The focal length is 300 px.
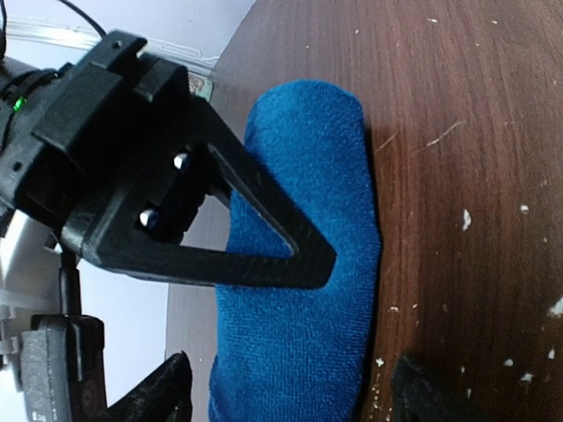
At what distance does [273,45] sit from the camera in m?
0.266

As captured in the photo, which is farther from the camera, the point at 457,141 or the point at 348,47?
the point at 348,47

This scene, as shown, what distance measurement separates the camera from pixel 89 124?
0.064 meters

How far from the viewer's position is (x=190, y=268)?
8.8 cm

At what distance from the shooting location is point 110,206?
7.9 cm

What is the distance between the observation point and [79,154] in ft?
0.213

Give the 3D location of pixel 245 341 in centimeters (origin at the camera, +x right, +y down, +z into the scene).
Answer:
(-1.5, 4.1, 9.4)

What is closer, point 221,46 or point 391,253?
point 391,253

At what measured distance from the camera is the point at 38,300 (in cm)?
8.0

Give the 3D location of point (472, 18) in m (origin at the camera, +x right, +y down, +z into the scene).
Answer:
(0.073, -0.080, 0.082)

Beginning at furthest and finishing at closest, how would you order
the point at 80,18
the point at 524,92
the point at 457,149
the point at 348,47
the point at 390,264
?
the point at 80,18, the point at 348,47, the point at 390,264, the point at 457,149, the point at 524,92

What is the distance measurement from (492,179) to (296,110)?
0.072 meters

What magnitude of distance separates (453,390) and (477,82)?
10.5cm

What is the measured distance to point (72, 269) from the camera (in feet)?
0.304

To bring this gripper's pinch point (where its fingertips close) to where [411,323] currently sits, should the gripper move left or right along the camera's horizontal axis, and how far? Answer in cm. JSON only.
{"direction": "right", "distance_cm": 4.3}

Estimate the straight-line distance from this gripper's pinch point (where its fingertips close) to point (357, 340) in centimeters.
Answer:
2.7

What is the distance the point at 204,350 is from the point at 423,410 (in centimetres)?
28.2

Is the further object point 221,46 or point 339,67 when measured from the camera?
point 221,46

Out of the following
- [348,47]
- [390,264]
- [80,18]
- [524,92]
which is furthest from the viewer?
[80,18]

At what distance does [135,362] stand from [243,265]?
1.897 feet

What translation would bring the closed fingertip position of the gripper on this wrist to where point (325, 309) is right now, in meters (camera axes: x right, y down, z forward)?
(0.011, -0.022, 0.006)

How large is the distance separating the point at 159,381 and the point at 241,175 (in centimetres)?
7.1

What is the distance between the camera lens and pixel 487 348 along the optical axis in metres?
0.069

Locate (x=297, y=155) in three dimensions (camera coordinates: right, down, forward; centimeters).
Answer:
(0.3, -2.3, 10.4)

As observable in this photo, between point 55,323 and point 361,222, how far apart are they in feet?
0.379

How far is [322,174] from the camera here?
0.343 ft

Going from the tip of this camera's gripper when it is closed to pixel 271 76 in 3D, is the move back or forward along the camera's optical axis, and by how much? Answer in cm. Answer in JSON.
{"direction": "forward", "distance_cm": 15.9}
